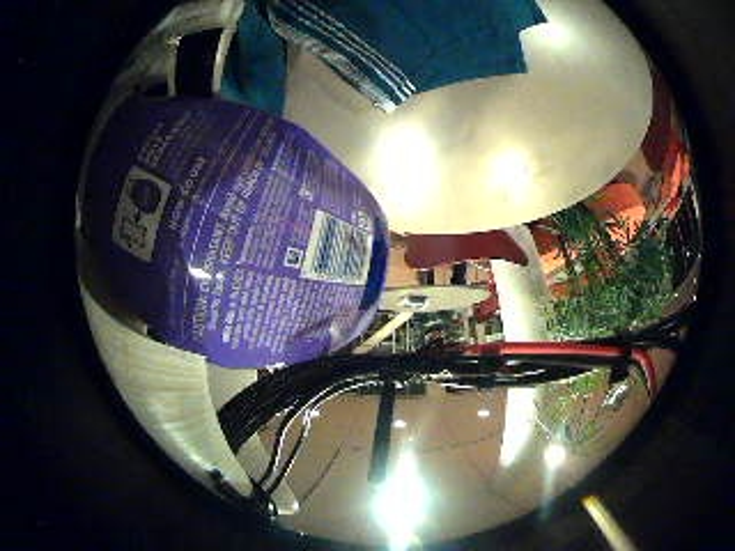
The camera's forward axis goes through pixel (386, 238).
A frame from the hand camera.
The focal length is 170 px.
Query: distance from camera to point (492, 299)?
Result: around 291.7 cm
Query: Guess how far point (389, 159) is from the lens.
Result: around 24.3 cm
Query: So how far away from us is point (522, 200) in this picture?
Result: around 29.8 cm
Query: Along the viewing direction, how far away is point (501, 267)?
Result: around 149.9 cm
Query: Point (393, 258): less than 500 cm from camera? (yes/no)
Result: yes
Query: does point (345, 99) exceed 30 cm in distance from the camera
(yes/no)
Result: no
